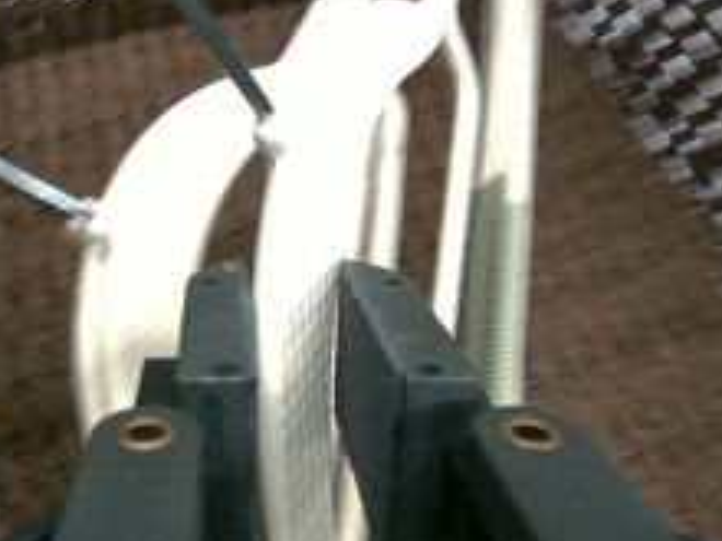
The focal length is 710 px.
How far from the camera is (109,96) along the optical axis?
23.8 centimetres

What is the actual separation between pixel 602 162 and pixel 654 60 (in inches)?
1.57

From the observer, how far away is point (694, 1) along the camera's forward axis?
0.250 m

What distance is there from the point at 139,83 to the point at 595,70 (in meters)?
0.169

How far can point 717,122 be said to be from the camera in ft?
0.842

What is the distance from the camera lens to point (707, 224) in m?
0.264

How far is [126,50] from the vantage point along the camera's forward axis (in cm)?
24.8

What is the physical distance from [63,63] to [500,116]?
0.493 feet

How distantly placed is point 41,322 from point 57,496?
0.167 feet

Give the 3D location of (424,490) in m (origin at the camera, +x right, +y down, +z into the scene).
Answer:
(0.007, 0.024, 0.080)

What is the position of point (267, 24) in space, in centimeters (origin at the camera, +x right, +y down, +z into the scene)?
(-3.5, -9.2, 26.5)

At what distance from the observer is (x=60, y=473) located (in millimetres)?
185

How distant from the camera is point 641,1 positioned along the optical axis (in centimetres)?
26.6

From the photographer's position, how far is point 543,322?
0.236 metres

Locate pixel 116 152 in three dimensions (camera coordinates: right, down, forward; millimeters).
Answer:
(-82, -40, 230)

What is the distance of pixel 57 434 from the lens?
0.189m
